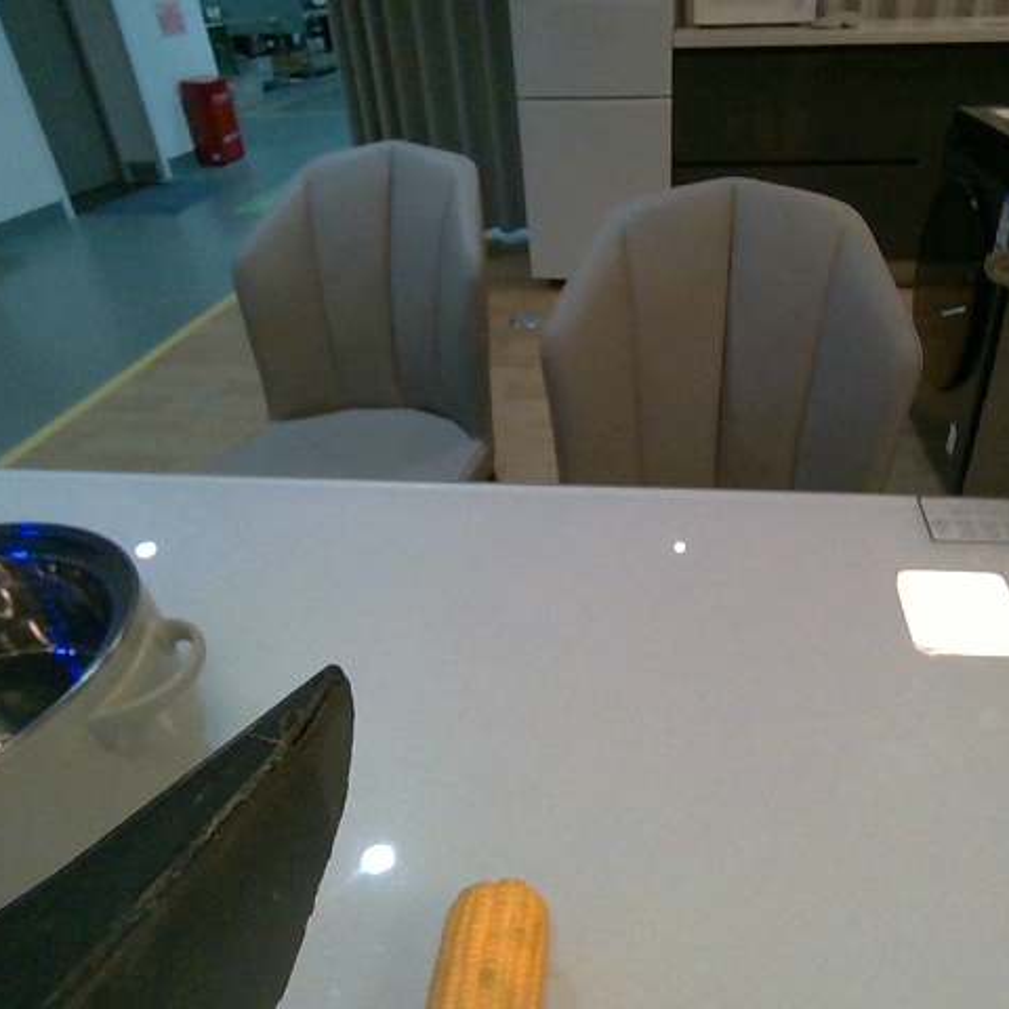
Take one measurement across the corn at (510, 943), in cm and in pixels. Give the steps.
Real size ≈ 5.0 cm
Opposite edges: (442, 943), (549, 943)
Apparent size = 549 − 442 = 107 px
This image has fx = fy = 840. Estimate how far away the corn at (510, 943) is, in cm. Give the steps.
Depth = focal length × real size / apparent size = 840 × 5.0 / 107 = 39.3 cm
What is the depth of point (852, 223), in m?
0.995
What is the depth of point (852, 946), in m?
0.437
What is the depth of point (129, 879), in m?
0.066
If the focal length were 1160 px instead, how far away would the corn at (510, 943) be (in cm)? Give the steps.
Depth = focal length × real size / apparent size = 1160 × 5.0 / 107 = 54.2 cm
